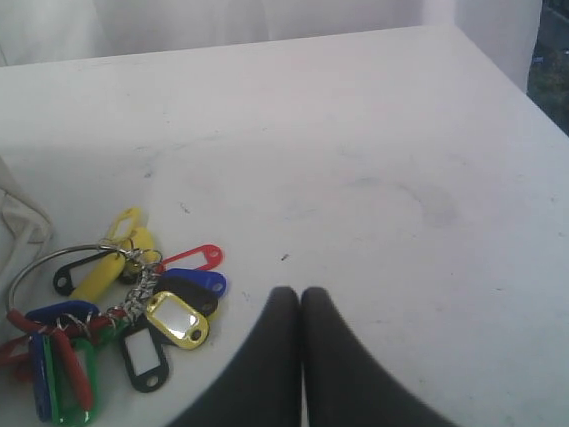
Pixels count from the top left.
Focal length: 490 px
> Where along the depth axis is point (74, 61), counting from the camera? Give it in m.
Roughly 0.720 m from the viewpoint.
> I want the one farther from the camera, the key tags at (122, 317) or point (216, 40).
Point (216, 40) is the more distant one.
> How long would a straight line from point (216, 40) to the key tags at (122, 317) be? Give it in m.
That's roughly 0.585 m.
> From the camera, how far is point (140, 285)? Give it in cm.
That's 32.7 cm.
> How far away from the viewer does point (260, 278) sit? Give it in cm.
Close to 34.9 cm.
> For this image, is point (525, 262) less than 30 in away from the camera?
yes
